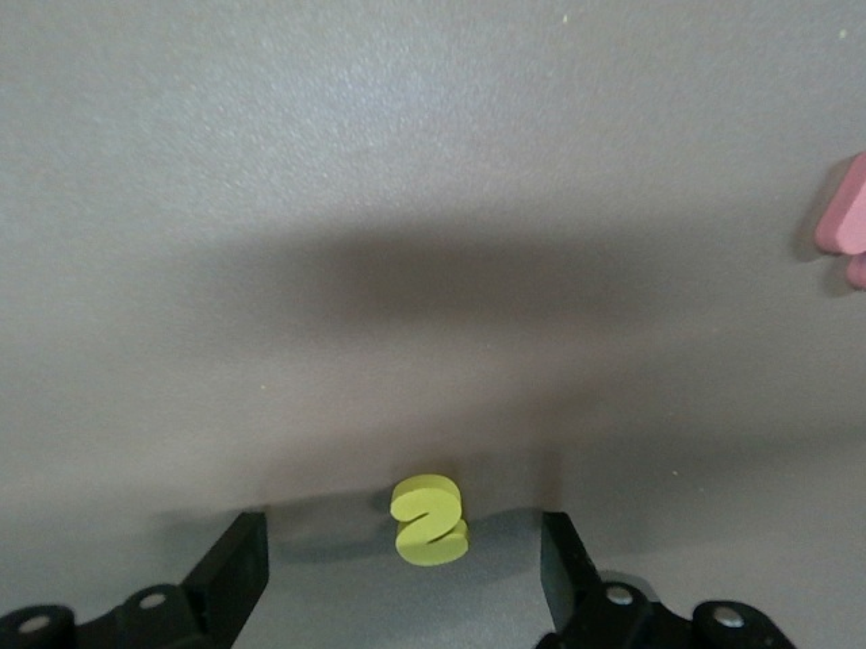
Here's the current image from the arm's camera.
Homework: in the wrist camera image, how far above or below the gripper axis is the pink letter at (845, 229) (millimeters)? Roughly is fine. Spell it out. Ninety millimetres up.
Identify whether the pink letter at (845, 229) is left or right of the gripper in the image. Right.
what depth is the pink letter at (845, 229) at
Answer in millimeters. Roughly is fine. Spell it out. One hundred twenty-six millimetres.
